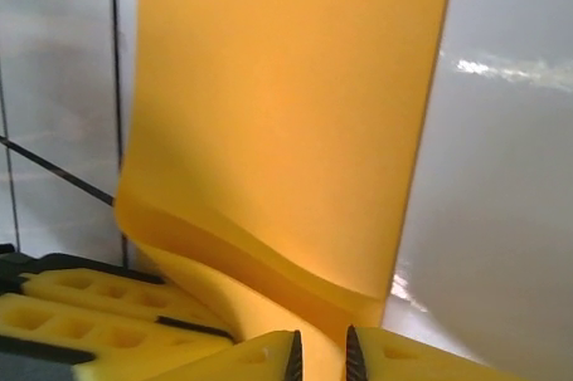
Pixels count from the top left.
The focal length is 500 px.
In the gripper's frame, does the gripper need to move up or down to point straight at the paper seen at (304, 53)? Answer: up
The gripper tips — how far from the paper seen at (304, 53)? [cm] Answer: approx. 6.2 centimeters
